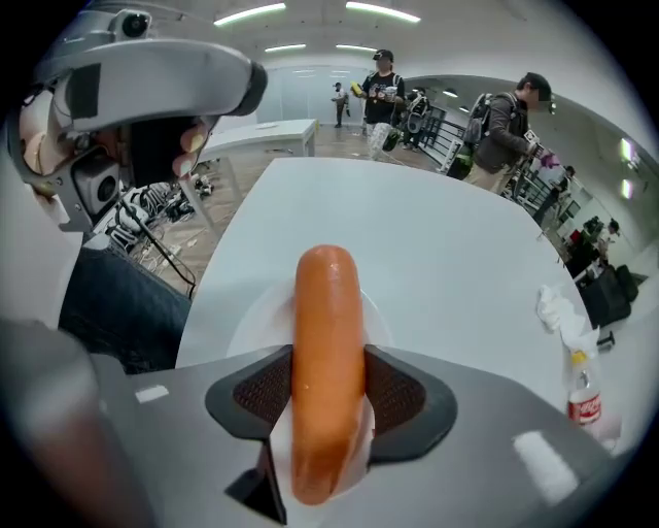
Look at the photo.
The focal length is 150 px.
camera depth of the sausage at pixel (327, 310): 3.9 inches
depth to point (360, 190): 10.5 inches
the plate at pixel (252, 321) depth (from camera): 5.1 inches
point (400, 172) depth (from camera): 13.1 inches
